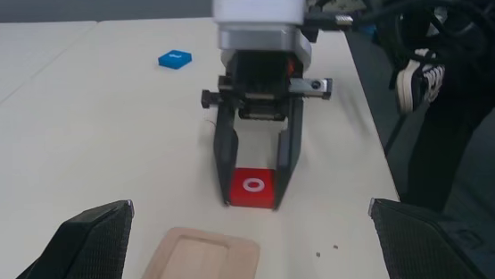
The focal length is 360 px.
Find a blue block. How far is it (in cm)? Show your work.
Location: (175, 59)
Endpoints: (158, 59), (191, 59)
Size in pixels = 191 - 158 = 33 px
Real size ≈ 4.0 cm
Depth = focal length * real size / size in pixels = 360 * 4.0 / 33 = 43.6 cm
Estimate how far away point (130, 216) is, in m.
0.11
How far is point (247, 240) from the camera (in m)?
0.22
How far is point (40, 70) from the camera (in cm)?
44.8
